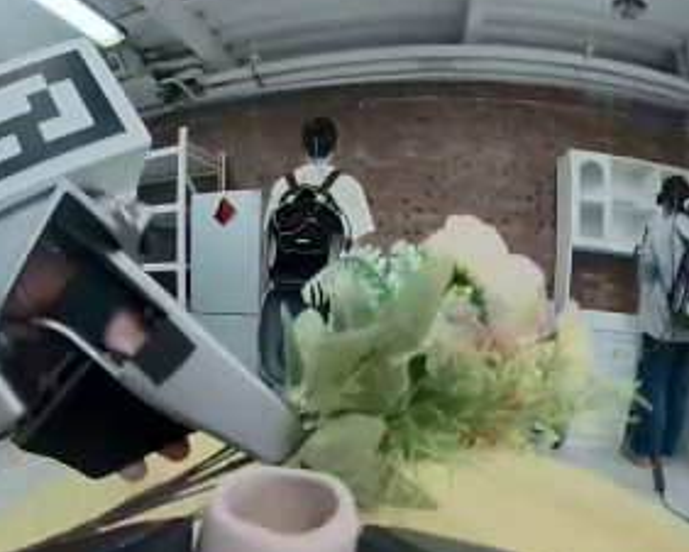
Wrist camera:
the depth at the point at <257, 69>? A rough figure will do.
It's 2.5 m away.
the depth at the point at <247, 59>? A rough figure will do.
It's 3.0 m away.
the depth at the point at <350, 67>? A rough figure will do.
It's 2.5 m away.
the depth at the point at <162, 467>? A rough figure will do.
It's 0.3 m away.
